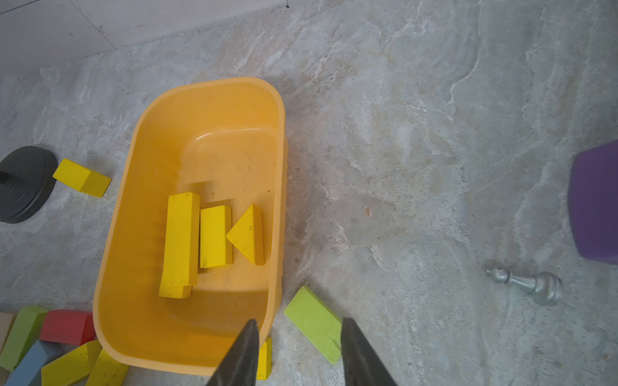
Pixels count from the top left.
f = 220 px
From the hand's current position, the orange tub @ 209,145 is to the left.
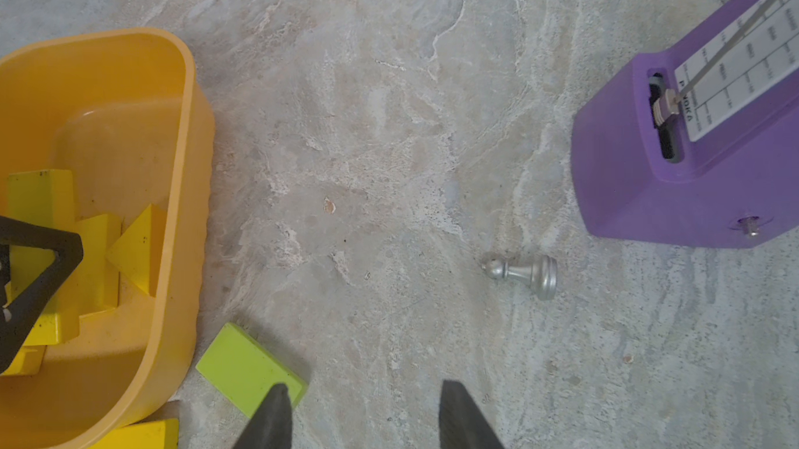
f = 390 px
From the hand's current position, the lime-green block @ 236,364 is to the left.
